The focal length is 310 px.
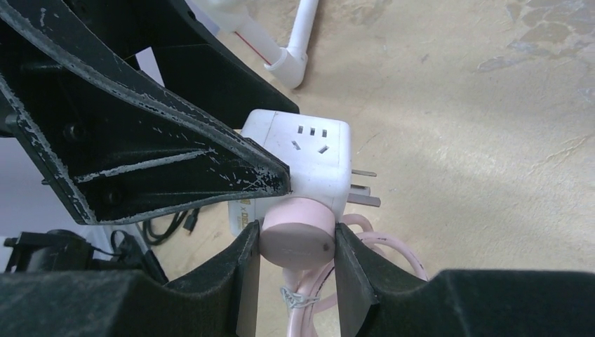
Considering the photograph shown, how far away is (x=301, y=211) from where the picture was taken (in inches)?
5.12

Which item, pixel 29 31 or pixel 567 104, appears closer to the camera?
pixel 29 31

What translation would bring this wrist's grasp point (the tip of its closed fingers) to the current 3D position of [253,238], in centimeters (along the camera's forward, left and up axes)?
(-3.0, 1.7, 0.1)

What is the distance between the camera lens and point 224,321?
0.067 metres

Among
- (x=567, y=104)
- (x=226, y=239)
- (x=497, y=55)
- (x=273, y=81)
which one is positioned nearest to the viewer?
(x=567, y=104)

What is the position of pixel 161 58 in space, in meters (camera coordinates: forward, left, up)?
(0.163, 0.076, 0.062)

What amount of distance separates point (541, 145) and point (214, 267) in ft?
0.763

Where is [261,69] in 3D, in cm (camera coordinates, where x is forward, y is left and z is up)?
(46.6, 6.4, 15.9)

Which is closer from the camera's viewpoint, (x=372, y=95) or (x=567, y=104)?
(x=567, y=104)

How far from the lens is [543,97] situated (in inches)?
8.71

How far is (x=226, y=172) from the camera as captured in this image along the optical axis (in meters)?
0.122

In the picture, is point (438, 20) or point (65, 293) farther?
point (438, 20)

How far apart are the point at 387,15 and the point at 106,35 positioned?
1.016ft

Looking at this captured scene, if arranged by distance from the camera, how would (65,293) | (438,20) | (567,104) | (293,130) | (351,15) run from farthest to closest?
(351,15)
(438,20)
(567,104)
(293,130)
(65,293)

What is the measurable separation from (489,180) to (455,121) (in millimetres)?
60

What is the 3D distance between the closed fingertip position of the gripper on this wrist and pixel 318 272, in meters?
0.032

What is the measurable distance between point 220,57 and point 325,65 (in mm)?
241

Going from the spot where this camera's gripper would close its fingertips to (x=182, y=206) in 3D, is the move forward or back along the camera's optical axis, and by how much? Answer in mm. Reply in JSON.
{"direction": "back", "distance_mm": 22}

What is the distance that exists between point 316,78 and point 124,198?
0.981 feet

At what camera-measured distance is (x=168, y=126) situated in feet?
0.364

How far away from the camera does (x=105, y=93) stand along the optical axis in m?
0.102

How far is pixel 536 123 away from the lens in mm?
218

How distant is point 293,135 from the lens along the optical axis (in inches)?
6.04

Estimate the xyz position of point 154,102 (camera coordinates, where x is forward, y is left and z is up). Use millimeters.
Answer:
(102, 50, 24)

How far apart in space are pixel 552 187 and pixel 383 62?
0.197 metres

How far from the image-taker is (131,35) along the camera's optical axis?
150 millimetres

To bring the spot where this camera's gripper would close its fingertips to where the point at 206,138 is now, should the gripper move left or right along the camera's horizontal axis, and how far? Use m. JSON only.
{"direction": "left", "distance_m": 0.034}
